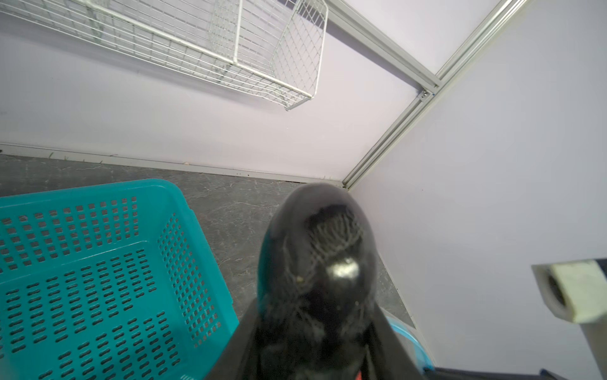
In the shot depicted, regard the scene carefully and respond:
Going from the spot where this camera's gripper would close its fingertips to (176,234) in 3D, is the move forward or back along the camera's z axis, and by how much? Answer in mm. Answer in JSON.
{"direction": "forward", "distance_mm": 219}

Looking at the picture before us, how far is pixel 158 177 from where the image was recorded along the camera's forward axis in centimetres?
43.0

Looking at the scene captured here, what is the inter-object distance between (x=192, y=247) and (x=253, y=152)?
31.2cm

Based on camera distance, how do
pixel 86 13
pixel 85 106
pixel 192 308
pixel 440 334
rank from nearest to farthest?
pixel 86 13
pixel 192 308
pixel 85 106
pixel 440 334

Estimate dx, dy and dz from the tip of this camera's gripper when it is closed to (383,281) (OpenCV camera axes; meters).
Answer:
(0.208, 0.191, 0.492)

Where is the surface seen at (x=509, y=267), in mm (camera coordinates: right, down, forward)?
(441, 164, 465)

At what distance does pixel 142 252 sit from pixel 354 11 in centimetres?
50.9

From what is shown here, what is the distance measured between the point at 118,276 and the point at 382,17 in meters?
0.605

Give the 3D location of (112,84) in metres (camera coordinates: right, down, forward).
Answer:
(-0.316, -0.155, 0.343)

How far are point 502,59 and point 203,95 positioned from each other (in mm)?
668

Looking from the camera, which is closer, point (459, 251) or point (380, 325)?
point (380, 325)

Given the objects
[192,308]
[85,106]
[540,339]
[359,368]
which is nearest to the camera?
[359,368]

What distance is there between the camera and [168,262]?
0.327 m

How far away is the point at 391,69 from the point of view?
514 mm

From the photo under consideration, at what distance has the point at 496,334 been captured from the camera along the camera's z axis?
465 mm

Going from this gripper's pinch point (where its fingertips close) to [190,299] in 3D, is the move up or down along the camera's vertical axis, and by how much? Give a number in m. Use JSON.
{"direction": "down", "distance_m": 0.097}

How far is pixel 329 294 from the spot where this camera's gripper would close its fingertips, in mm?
44

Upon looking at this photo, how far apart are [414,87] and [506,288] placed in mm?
501

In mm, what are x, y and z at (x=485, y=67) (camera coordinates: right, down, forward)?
(433, -272, 519)

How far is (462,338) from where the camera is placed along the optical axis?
0.508 meters

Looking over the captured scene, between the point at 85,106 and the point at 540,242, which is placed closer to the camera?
the point at 85,106

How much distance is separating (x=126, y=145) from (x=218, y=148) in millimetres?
171

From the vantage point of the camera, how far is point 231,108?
1.468 ft

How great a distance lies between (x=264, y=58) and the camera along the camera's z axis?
0.387 m

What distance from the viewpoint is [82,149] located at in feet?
1.303

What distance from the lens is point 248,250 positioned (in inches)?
17.18

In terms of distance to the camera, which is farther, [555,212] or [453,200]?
[453,200]
